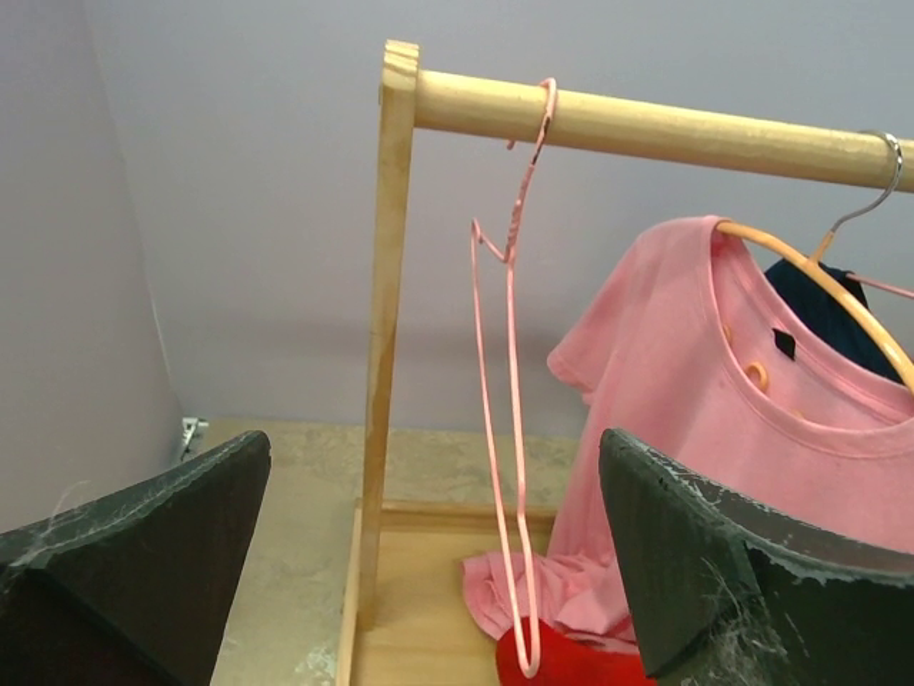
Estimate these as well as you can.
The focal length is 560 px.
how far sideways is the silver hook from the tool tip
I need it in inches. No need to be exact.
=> Right 10 inches
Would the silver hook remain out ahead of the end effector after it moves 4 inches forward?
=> Yes
